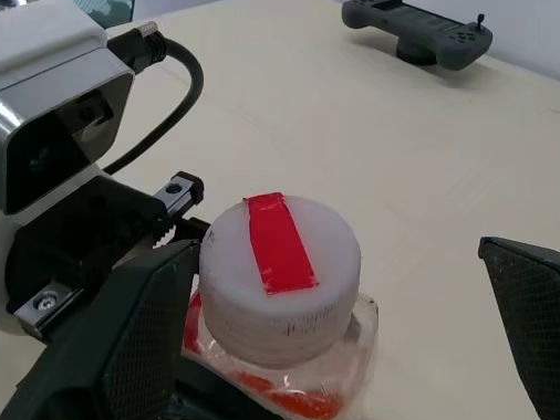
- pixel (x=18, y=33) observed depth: 11.0 cm
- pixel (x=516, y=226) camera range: 35.6 cm
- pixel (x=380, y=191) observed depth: 38.6 cm
